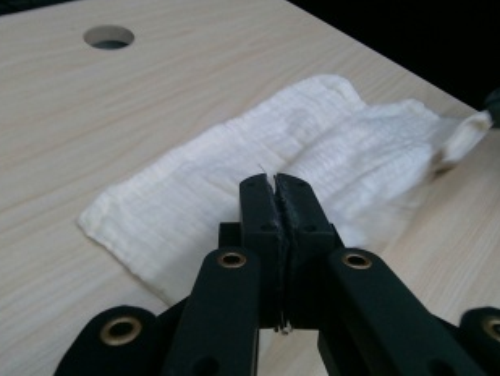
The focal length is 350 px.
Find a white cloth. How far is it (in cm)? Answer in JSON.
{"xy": [366, 151], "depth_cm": 27.3}
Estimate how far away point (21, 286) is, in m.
0.19
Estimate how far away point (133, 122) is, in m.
0.29
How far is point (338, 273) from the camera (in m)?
0.07
